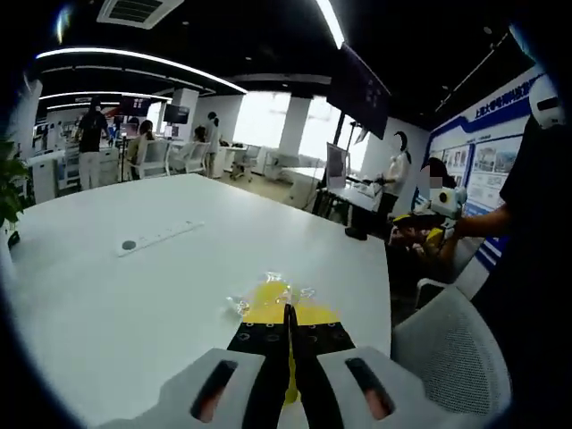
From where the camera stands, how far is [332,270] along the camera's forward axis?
480mm

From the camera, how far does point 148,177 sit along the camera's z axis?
190.7 cm

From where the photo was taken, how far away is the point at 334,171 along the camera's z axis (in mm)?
992

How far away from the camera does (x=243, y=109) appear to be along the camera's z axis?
527.5 cm

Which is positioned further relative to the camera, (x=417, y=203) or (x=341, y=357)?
(x=417, y=203)

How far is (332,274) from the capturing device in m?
0.461

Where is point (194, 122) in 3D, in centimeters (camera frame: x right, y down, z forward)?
(-365.6, -351.6, 598.2)

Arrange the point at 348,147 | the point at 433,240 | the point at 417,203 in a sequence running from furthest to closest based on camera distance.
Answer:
1. the point at 417,203
2. the point at 348,147
3. the point at 433,240

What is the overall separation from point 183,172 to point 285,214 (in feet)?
8.441

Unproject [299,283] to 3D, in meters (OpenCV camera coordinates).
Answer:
(0.022, 0.154, 0.403)

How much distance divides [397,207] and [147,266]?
4898mm

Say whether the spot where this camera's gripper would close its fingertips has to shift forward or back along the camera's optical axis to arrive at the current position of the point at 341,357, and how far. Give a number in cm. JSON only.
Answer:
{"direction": "back", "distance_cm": 7.7}

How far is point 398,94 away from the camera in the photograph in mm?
2849

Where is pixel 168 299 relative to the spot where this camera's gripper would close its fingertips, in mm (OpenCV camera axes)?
(-209, 98, 131)

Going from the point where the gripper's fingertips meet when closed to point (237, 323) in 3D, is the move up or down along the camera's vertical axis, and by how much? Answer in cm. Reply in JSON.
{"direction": "down", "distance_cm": 12.6}

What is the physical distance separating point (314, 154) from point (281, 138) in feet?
3.438

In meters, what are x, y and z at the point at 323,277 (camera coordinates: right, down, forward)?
(0.082, 0.154, 0.443)

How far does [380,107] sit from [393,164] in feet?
5.042

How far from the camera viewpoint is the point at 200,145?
8.528ft

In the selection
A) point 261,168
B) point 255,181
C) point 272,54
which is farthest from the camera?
point 261,168

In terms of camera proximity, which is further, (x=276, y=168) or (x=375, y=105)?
(x=276, y=168)

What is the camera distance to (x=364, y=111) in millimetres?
849

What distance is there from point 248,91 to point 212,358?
6.544 metres

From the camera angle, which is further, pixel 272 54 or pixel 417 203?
pixel 417 203

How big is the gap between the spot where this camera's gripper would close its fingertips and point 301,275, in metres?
0.323

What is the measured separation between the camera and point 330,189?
95.4 centimetres

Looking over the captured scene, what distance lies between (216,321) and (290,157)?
5000 mm
